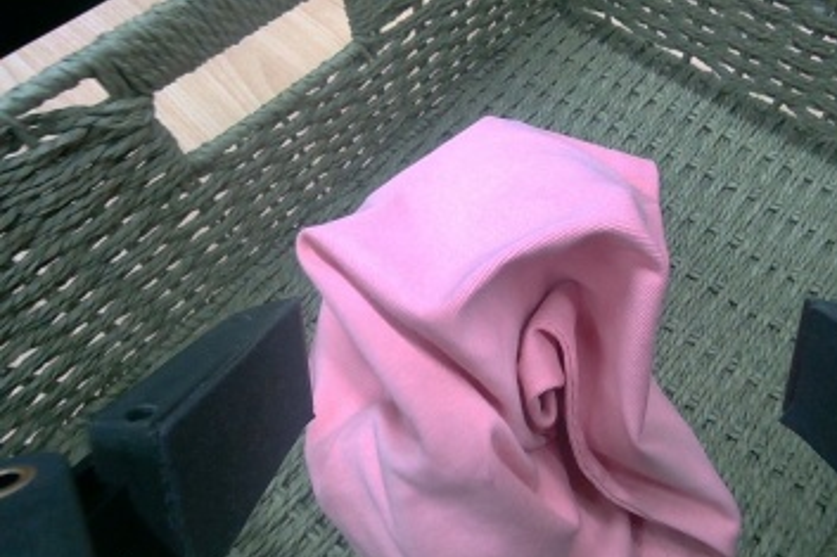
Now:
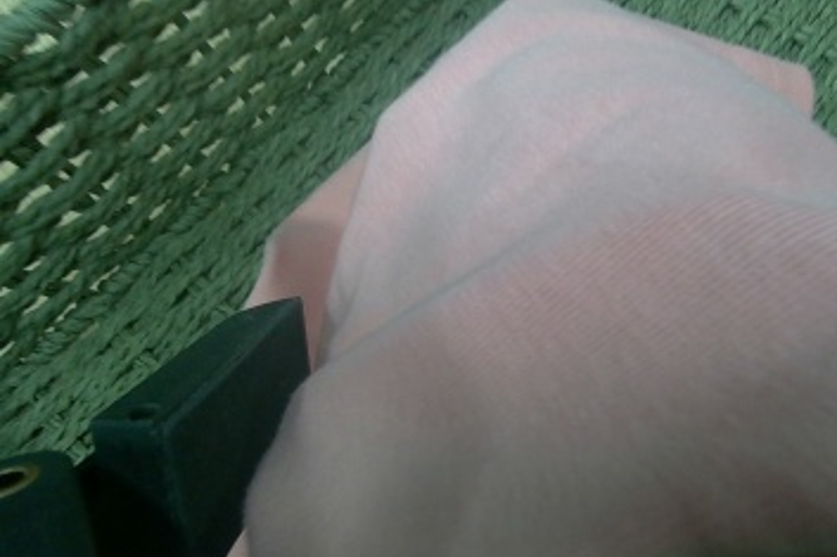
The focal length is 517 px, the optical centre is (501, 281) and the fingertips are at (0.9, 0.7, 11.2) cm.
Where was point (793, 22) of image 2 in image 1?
[649, 136]
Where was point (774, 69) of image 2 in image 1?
[633, 164]
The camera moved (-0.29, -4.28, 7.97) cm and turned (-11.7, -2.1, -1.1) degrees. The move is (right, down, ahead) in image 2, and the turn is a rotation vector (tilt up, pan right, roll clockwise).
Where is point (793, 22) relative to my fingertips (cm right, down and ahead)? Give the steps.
Same point in image 1: (649, 136)
Lens distortion: small
With the camera's turn undone = (649, 136) rotated by (11.7, 2.1, 1.1) degrees = (687, 14)
Disparity in x = 687 - 793 = -106 px
Pixels from centre = 687 - 501 = 186 px
Depth = (focal length · move right - pixels from centre · move ahead) / disparity = (517 · (-0.29) - 186 · 7.97) / (-106) = (-149.93 - 1482.42) / (-106) = -1632.35 / (-106) = 15.4 cm
Right of the camera = (x - centre x) · depth / focal length = (793 - 501) · 15.4 / 517 = 8.7 cm
Down from the camera = (y - centre y) · depth / focal length = (22 - 281) · 15.4 / 517 = -7.7 cm
Offset = (right, down, depth) - fingertips = (8.7, -7.7, 15.4) - (0.9, 0.7, 11.2) = (7.8, -8.4, 4.2) cm
Between the fingers? no
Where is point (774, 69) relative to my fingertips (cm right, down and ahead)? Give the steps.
Same point in image 1: (633, 164)
Lens distortion: small
With the camera's turn undone = (633, 164) rotated by (11.7, 2.1, 1.1) degrees = (667, 47)
Disparity in x = 667 - 774 = -107 px
Pixels from centre = 667 - 501 = 166 px
Depth = (focal length · move right - pixels from centre · move ahead) / disparity = (517 · (-0.29) - 166 · 7.97) / (-107) = (-149.93 - 1323.02) / (-107) = -1472.95 / (-107) = 13.8 cm
Right of the camera = (x - centre x) · depth / focal length = (774 - 501) · 13.8 / 517 = 7.3 cm
Down from the camera = (y - centre y) · depth / focal length = (69 - 281) · 13.8 / 517 = -5.7 cm
Offset = (right, down, depth) - fingertips = (7.3, -5.7, 13.8) - (0.9, 0.7, 11.2) = (6.4, -6.4, 2.6) cm
Between the fingers? no
